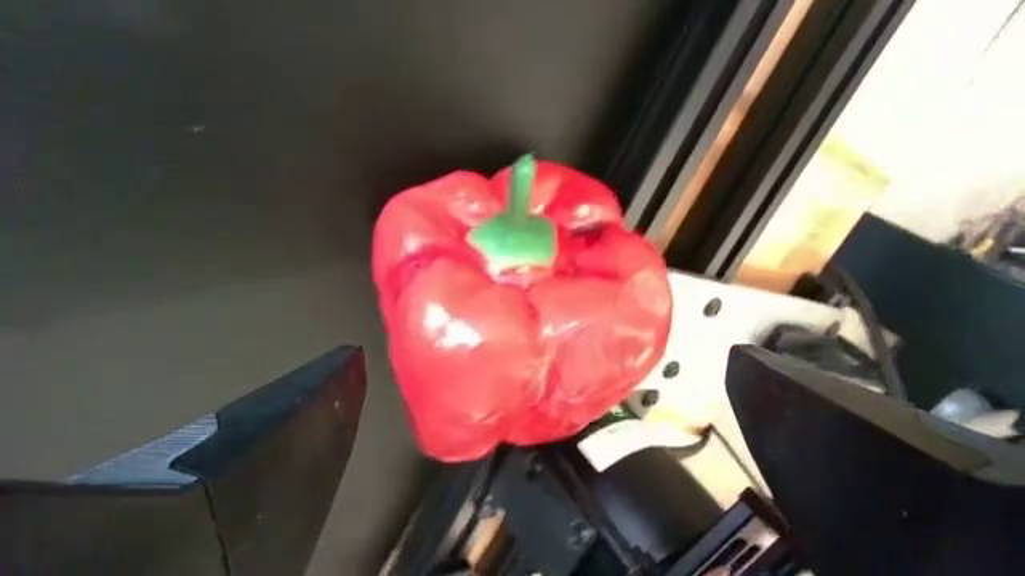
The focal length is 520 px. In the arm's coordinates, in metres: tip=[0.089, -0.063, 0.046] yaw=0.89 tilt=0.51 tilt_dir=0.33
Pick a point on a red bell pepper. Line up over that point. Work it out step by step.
Red bell pepper: at (519, 325)
Spot straight below the gripper: (465, 247)
Offset right in the image ~ -0.008 m (as if seen from straight overhead; perspective puts the point's pixel right of the landing spot)
Offset up in the image ~ 0.013 m (as if seen from straight overhead; perspective puts the point's pixel below the landing spot)
Image right, in the arm's axes = (cos(yaw), sin(yaw)) = (cos(0.89), sin(0.89)) = (0.629, 0.777)
Image up, in the arm's axes = (-sin(yaw), cos(yaw)) = (-0.777, 0.629)
Move = offset right * image right + offset up * image up = -0.008 * (0.629, 0.777) + 0.013 * (-0.777, 0.629) = (-0.015, 0.002) m
Target = tip + move = (0.089, -0.063) + (-0.015, 0.002) = (0.074, -0.061) m
Distance to move = sqrt((-0.015)**2 + 0.002**2) = 0.015 m
Lined up to begin with (within 0.02 m)? 0.015 < 0.02, so yes
